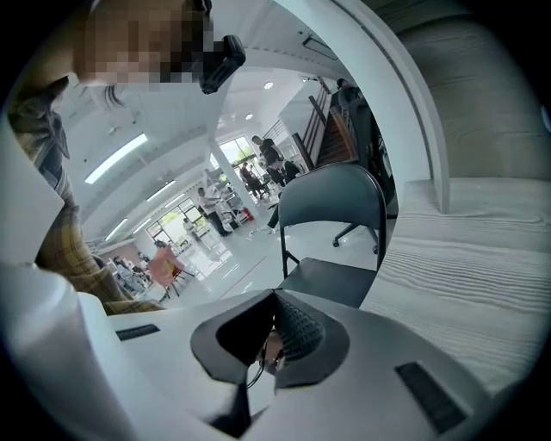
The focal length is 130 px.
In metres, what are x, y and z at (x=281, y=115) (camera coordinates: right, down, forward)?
(0.159, -3.266, 3.230)

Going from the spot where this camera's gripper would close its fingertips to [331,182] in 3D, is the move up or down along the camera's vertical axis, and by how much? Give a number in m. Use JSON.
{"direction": "up", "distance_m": 0.184}

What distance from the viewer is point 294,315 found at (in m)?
0.074

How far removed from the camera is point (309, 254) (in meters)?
1.294

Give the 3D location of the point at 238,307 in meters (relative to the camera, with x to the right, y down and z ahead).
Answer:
(-0.022, 0.050, 0.069)

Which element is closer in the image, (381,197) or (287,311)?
(287,311)

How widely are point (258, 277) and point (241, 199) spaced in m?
2.536

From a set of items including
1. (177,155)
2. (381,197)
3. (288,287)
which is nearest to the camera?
(381,197)

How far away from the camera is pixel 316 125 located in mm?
3634

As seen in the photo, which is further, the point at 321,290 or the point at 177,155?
the point at 177,155

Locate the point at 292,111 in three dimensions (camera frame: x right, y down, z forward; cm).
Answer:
(51.7, -354.9, 330.3)

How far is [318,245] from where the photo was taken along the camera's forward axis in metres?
1.339

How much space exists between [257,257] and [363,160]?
1.630 meters

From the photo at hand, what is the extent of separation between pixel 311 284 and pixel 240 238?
255.2 centimetres

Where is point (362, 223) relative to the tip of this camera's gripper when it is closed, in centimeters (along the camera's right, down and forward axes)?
(24.5, -5.7, 21.1)

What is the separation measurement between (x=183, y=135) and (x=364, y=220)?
396.8 centimetres

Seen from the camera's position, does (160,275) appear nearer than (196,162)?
Yes

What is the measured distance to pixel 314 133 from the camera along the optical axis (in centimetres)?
367.5

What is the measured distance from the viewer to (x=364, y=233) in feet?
3.540

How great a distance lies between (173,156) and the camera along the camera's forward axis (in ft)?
8.817

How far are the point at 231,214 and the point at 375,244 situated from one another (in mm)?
3509

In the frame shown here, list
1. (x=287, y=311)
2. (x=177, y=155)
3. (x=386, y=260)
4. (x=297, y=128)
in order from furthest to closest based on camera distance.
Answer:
(x=297, y=128)
(x=177, y=155)
(x=386, y=260)
(x=287, y=311)

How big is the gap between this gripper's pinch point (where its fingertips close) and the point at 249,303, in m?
0.033

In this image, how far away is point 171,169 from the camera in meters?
3.209

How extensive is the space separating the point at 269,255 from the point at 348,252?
3.207 ft

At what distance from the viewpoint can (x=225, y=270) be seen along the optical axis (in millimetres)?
1950

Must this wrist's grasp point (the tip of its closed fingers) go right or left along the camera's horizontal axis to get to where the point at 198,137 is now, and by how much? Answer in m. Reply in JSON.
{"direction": "left", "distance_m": 1.966}
